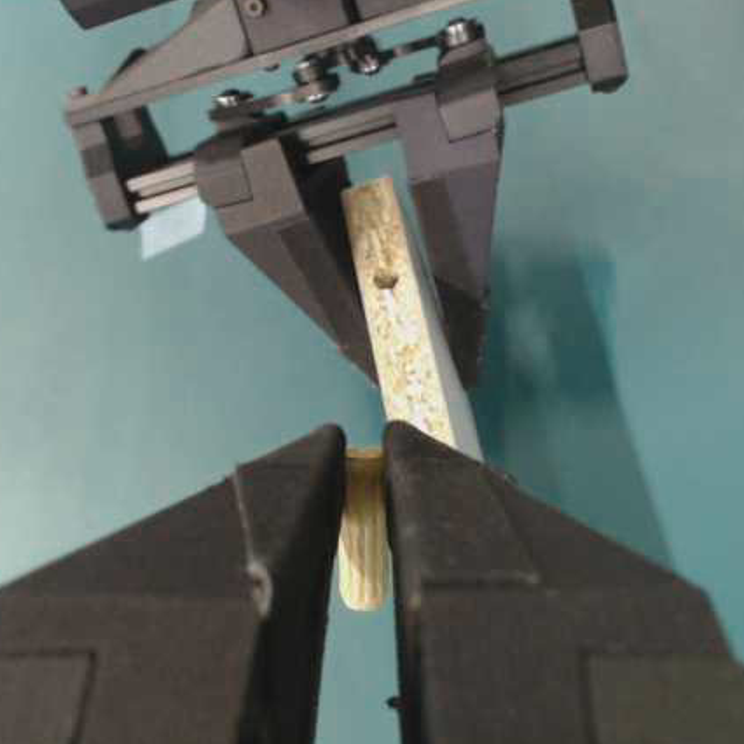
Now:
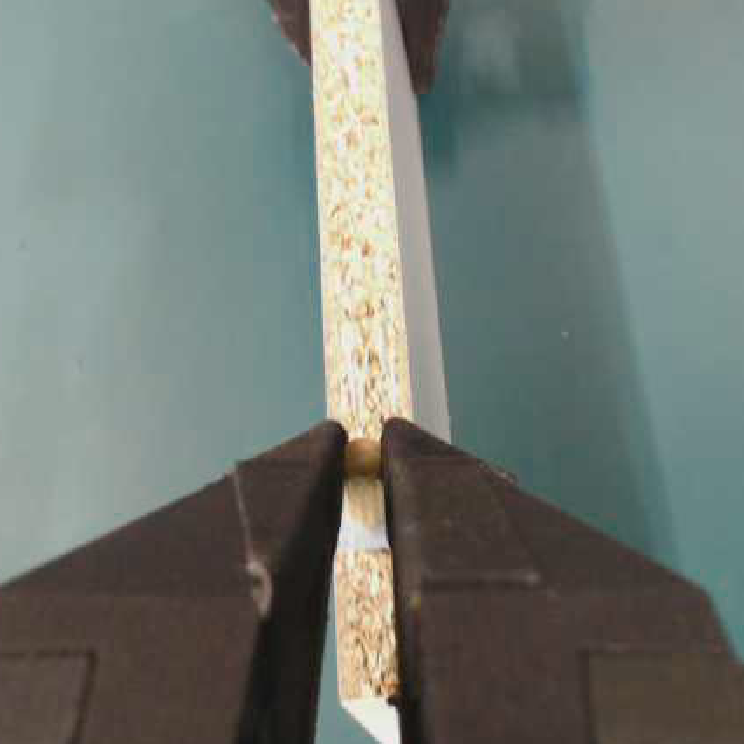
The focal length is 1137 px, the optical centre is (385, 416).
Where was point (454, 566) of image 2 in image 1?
on the gripper
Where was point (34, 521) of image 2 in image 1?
out of view
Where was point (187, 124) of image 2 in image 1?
[272, 428]
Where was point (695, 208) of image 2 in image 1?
[721, 497]
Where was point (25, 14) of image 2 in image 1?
[118, 321]
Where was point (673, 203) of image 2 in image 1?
[701, 492]
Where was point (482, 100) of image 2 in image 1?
[526, 395]
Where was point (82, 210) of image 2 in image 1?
hidden
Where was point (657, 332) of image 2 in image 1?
hidden
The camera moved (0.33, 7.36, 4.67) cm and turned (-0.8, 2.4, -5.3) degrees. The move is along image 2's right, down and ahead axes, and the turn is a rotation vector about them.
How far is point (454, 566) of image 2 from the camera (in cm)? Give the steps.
Match in image 1: it moves with the camera, so can't triangulate
Depth by eye ~ 9.8 cm
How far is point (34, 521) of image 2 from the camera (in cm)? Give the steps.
Match in image 1: out of view, so can't triangulate
Depth by eye ~ 25.4 cm
